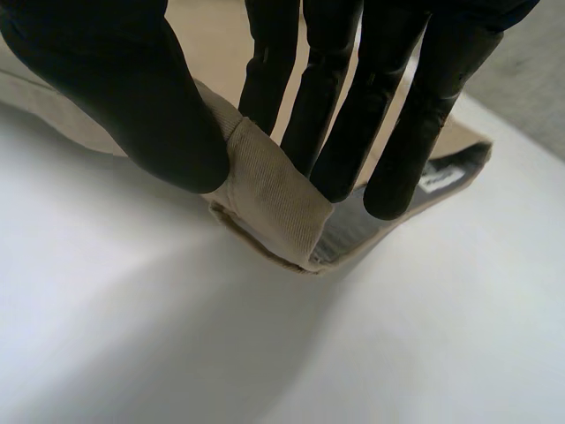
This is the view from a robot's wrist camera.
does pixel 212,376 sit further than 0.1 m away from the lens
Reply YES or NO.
YES.
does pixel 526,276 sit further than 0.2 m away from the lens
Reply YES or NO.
YES.
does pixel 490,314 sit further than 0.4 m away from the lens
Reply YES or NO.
NO.
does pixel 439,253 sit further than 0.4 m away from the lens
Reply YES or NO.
NO.
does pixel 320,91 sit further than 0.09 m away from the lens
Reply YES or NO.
YES.
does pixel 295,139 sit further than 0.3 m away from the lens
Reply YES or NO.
NO.
